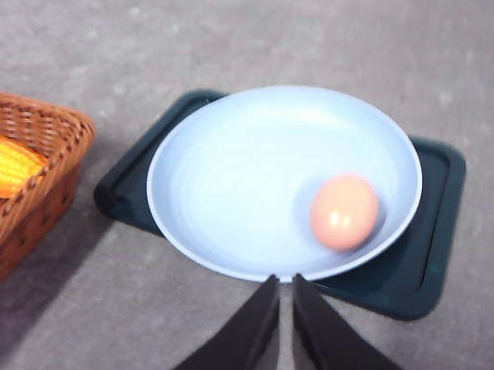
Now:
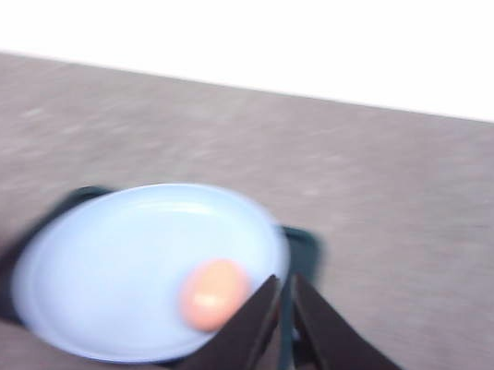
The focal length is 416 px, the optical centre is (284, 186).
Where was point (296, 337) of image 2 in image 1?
on the gripper
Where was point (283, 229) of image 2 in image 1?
[413, 142]
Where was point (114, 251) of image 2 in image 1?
[231, 159]
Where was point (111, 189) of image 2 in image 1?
[221, 93]
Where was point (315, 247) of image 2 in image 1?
[450, 164]
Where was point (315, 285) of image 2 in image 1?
[455, 207]
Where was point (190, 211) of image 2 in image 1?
[307, 118]
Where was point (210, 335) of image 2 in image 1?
[341, 256]
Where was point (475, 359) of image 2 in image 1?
out of view
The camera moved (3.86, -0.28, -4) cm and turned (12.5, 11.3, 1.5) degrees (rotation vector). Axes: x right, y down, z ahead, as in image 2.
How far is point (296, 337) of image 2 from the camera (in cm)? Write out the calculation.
Same point in image 1: it moves with the camera, so can't triangulate
Estimated depth ≈ 9.8 cm
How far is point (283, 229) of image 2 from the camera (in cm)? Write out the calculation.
Same point in image 1: (413, 142)
Lens distortion: small
Without the rotation = (413, 142) rotated by (-12.5, -11.3, -1.5) degrees = (327, 231)
Disparity in x = 327 - 283 = 44 px
Pixels from centre = 327 - 284 = 43 px
Depth = (focal length × move right - pixels from centre × move ahead) / disparity = (416 × 3.86 - 43 × (-4)) / 44 = (1605.76 - (-172)) / 44 = 1777.76 / 44 = 40.4 cm
